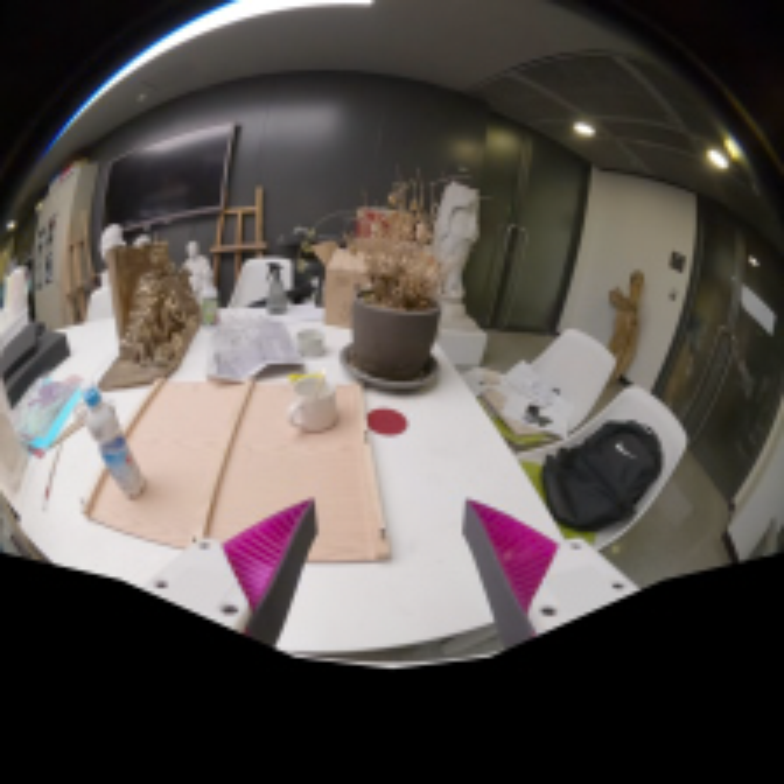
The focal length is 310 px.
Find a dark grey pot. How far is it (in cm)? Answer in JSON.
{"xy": [390, 344], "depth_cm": 70.9}
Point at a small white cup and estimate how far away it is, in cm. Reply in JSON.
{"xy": [313, 411], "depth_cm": 56.9}
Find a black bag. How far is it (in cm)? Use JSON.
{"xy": [593, 484], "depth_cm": 78.2}
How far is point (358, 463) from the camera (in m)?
0.543
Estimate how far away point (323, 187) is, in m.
2.118
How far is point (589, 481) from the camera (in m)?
0.800
